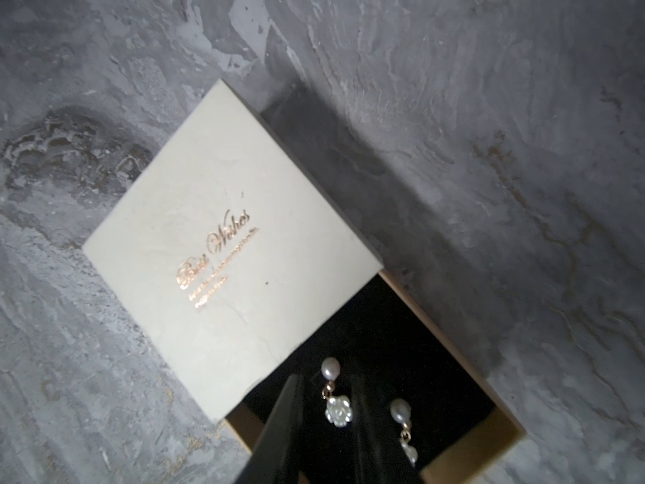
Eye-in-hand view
the point at (446, 248) further than 60 mm from cam
a. Yes b. No
=> a
the point at (365, 76) further than 60 mm from cam
a. No b. Yes
=> b
the point at (441, 28) further than 200 mm from cam
a. Yes b. No
=> b
the point at (468, 146) further than 290 mm from cam
a. No b. Yes
=> a
the point at (421, 60) further than 70 mm from cam
a. No b. Yes
=> b
